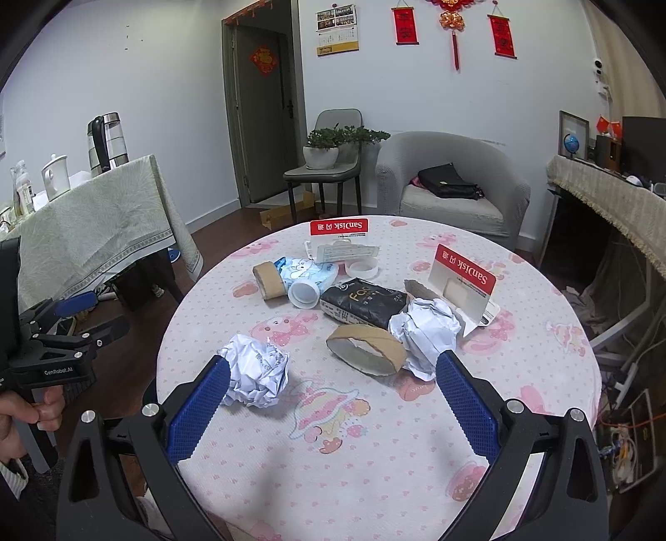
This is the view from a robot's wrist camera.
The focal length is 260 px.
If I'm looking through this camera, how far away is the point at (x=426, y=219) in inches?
about 40.6 in
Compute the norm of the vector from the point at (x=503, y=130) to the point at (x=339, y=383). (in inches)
about 66.5 in
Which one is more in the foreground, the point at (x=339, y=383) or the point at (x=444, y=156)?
the point at (x=339, y=383)
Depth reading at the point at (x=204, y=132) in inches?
about 69.8 in
